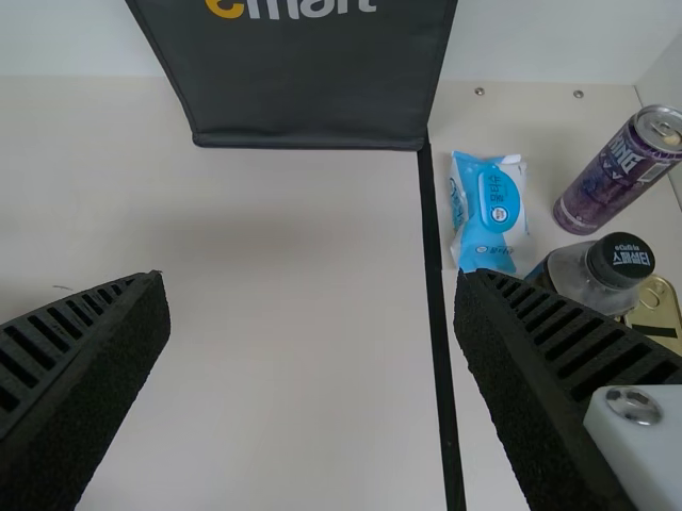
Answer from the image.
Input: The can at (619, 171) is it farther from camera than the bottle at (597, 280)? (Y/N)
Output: Y.
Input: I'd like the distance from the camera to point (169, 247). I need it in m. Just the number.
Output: 0.481
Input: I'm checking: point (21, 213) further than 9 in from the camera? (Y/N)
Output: Y.
